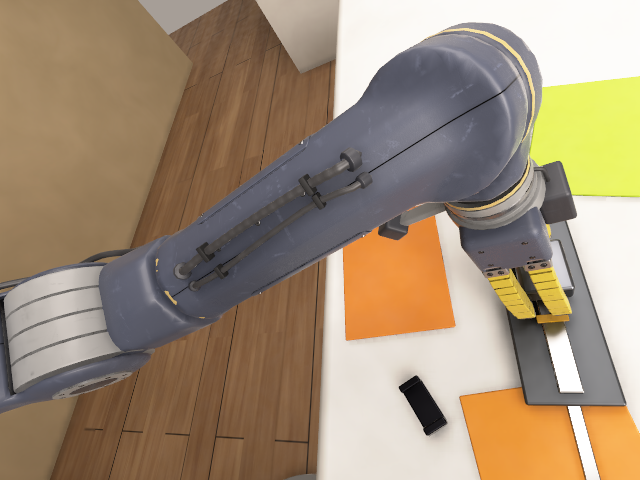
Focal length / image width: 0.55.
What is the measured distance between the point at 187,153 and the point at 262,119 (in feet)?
1.95

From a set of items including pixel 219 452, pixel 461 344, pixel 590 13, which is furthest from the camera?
pixel 219 452

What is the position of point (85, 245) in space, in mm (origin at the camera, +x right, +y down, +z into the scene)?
(-1259, 30, 1940)

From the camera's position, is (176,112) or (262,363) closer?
(262,363)

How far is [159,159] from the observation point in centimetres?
250.4

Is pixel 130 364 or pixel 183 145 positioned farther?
pixel 183 145

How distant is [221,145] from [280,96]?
1.533ft

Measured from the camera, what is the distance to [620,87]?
1.512 feet

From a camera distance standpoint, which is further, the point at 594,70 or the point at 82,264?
the point at 594,70

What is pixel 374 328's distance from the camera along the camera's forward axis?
465mm

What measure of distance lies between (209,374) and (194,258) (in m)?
1.38

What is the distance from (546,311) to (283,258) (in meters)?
0.29

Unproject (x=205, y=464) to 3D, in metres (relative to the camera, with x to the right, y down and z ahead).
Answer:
(-0.411, 0.806, 1.296)

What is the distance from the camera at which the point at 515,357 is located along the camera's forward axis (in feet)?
1.26

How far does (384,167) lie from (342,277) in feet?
1.11

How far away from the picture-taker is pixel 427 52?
0.577 ft

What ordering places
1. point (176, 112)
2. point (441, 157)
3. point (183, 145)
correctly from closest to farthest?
point (441, 157) < point (183, 145) < point (176, 112)

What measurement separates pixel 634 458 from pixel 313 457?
1011 mm

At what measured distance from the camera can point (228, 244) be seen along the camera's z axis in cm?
24.5

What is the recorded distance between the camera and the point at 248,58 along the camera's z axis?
8.515 feet

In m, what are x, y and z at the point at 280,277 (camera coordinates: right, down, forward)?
(-0.029, 0.028, 0.266)

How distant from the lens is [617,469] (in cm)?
30.8

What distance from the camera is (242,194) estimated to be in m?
0.25
